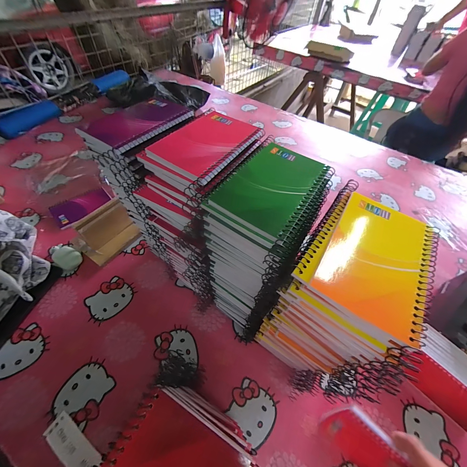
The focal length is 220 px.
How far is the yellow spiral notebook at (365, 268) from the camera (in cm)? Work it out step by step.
Endpoints: (296, 265), (421, 338)
True size: about 13.0 cm
Size in pixels = sqrt((421 - 296)^2 + (338 - 265)^2) = 145 px
Depth = focal length * true size / size in pixels = 220 * 13.0 / 145 = 19.7 cm
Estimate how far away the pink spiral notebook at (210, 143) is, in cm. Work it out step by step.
Endpoints: (145, 152), (262, 133)
True size: about 14.5 cm
Size in pixels = sqrt((262 - 145)^2 + (152 - 133)^2) = 119 px
Depth = focal length * true size / size in pixels = 220 * 14.5 / 119 = 26.8 cm
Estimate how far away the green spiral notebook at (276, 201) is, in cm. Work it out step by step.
Endpoints: (298, 153), (238, 231)
True size: about 10.3 cm
Size in pixels = sqrt((298 - 238)^2 + (231 - 153)^2) = 98 px
Depth = focal length * true size / size in pixels = 220 * 10.3 / 98 = 23.1 cm
